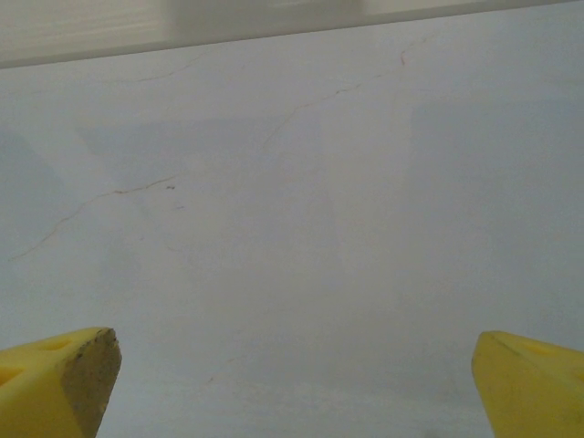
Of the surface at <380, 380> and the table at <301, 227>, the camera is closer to the surface at <380, 380>.
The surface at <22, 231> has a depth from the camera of 254 mm.
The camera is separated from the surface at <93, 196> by 264 mm.
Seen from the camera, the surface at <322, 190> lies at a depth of 226 mm.
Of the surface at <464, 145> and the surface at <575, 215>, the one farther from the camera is the surface at <464, 145>.
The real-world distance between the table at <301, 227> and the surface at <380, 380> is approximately 92 mm.
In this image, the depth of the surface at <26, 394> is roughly 64 mm.
